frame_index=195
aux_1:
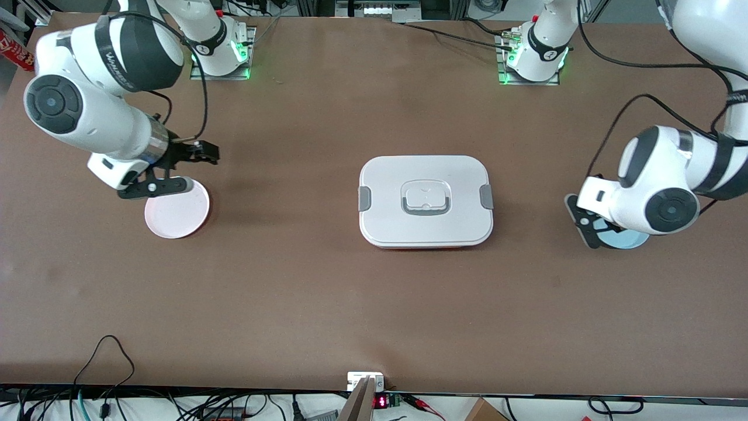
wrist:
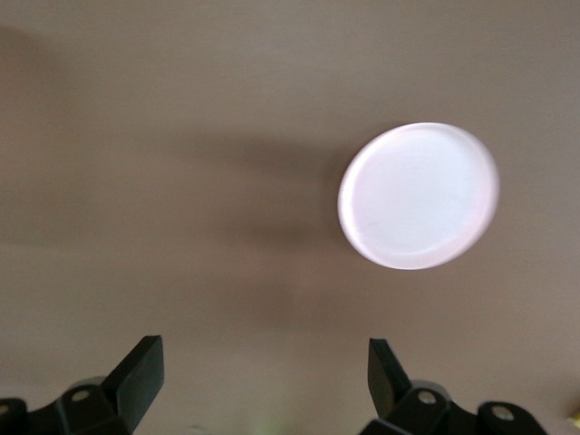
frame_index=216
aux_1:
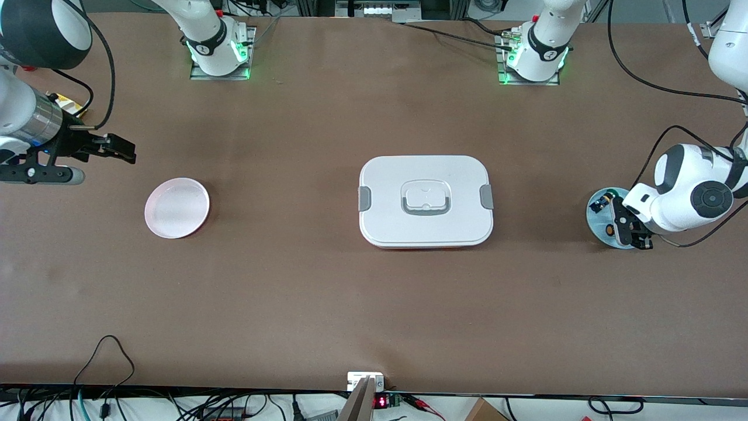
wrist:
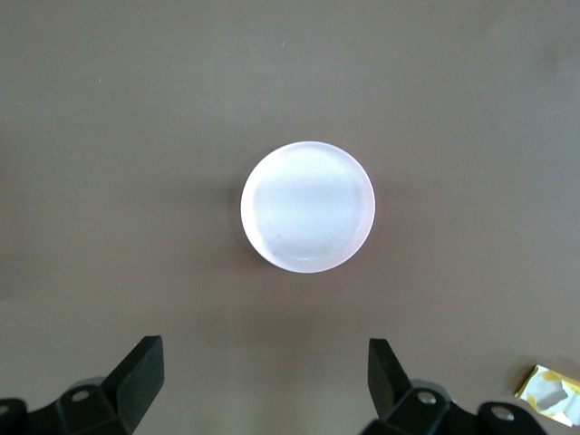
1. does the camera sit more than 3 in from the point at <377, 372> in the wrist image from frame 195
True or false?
true
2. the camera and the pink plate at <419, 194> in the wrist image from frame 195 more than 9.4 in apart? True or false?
true
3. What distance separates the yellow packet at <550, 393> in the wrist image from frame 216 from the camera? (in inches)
23.0
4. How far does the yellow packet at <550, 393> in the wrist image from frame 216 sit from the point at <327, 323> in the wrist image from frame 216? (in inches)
15.8
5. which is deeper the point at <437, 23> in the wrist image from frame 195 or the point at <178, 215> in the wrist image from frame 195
point at <178, 215> in the wrist image from frame 195
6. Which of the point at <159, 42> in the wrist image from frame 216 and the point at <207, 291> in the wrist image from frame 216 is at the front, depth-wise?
point at <159, 42> in the wrist image from frame 216
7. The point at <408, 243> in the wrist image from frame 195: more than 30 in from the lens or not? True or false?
false
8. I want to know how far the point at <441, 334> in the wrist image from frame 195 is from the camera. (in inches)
20.3
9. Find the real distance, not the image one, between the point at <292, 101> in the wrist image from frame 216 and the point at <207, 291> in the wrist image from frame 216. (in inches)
11.9
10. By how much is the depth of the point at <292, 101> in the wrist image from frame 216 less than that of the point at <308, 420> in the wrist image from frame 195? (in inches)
4.4
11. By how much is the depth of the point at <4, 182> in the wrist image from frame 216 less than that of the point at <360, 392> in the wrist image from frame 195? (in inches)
3.0
